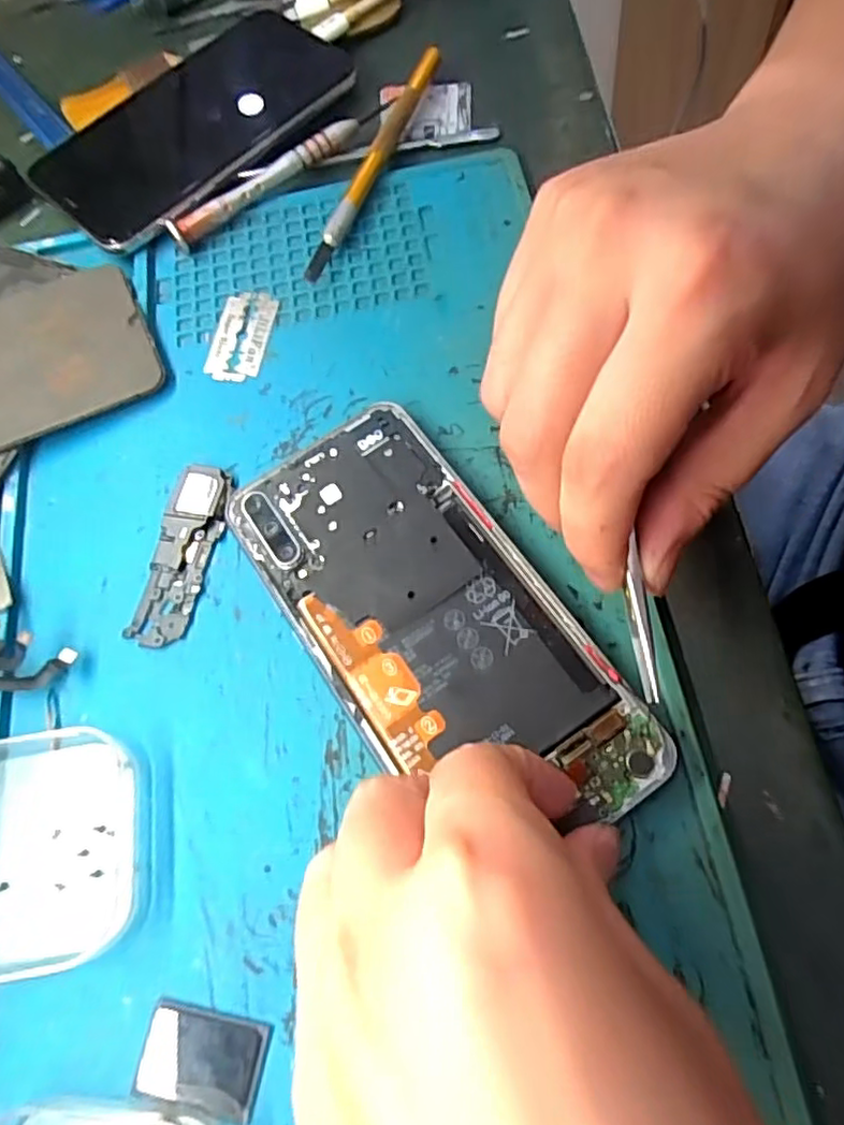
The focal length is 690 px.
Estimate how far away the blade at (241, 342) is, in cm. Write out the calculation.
Edges: (256, 292), (227, 381)
Real size parallel to the image plane ≈ 3.6 cm
Size in the image = √((256 − 227)² + (381 − 292)²) = 94 px
Distance = focal length × real size / size in the image = 690 × 3.6 / 94 = 26.4 cm
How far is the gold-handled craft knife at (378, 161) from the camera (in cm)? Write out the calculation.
Edges: (434, 45), (311, 282)
Real size parallel to the image plane ≈ 11.2 cm
Size in the image = √((434 − 311)² + (282 − 45)²) = 267 px
Distance = focal length × real size / size in the image = 690 × 11.2 / 267 = 28.9 cm
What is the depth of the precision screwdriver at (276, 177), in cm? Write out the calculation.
Edges: (172, 239), (380, 111)
Real size parallel to the image plane ≈ 10.4 cm
Size in the image = √((380 − 172)² + (239 − 111)²) = 244 px
Distance = focal length × real size / size in the image = 690 × 10.4 / 244 = 29.4 cm
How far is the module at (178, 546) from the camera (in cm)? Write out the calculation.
Edges: (213, 467), (148, 648)
Real size parallel to the image plane ≈ 6.5 cm
Size in the image = √((213 − 148)² + (648 − 467)²) = 192 px
Distance = focal length × real size / size in the image = 690 × 6.5 / 192 = 23.4 cm
